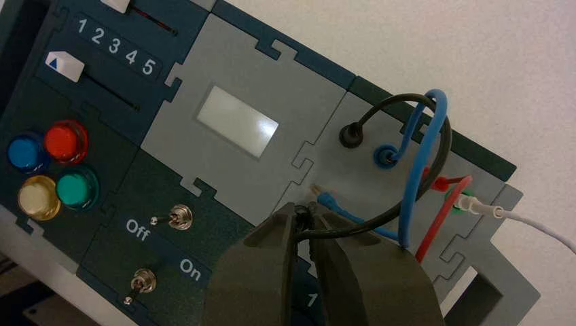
- So how long's the pale display at [238, 122]?
A. 2 inches
B. 1 inch
- A
- open gripper how much for the pale display at [238, 122]? I need it in inches. No need to be exact.
- 1 inch
- What's the camera depth reading for the pale display at [238, 122]?
A. 11 inches
B. 5 inches
C. 3 inches
D. 7 inches
- D
- what is distance of the seated blue plug at [385, 156] to the camera
A. 28 inches
B. 6 inches
C. 14 inches
- B
